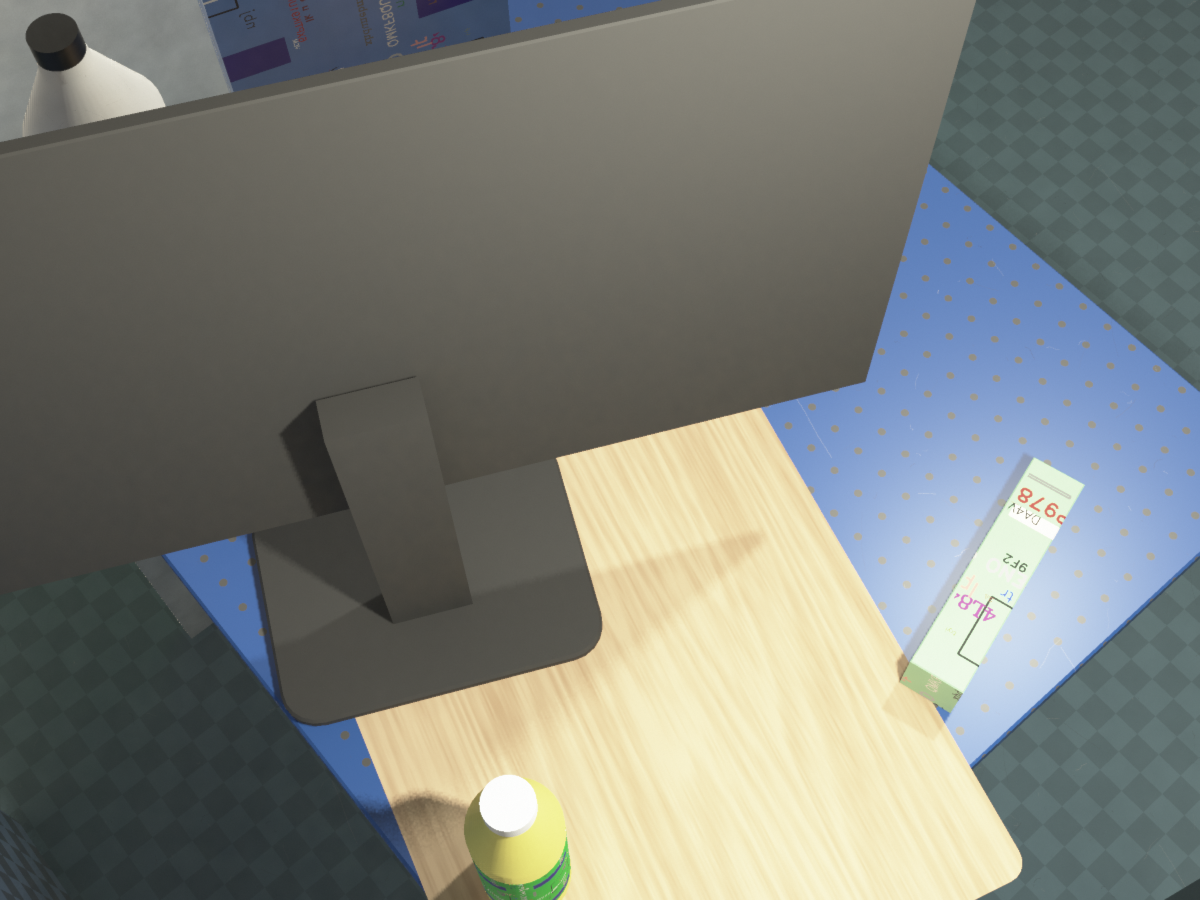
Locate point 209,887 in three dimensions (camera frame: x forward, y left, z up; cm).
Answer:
(182.6, 46.6, -52.3)

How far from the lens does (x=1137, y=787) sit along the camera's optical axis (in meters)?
1.866

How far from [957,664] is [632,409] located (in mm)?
274

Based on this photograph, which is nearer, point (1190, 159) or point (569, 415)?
point (569, 415)

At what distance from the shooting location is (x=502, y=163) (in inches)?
26.47

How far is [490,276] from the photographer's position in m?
0.747

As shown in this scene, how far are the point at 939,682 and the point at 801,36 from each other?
481mm

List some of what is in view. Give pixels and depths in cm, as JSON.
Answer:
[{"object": "box", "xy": [991, 585], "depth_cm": 100.3}]

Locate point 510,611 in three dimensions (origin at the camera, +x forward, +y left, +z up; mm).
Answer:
(1035, 61, -109)

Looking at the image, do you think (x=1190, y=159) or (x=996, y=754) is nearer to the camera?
(x=996, y=754)

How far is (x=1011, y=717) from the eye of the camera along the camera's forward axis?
39.69 inches

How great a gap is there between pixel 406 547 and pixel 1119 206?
1646 millimetres

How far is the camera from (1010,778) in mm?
1873

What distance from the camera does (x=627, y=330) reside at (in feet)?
2.713

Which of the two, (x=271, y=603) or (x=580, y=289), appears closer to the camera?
(x=580, y=289)

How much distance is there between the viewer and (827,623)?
103.9cm

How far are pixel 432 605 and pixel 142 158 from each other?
18.61 inches

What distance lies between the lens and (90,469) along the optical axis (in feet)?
2.643
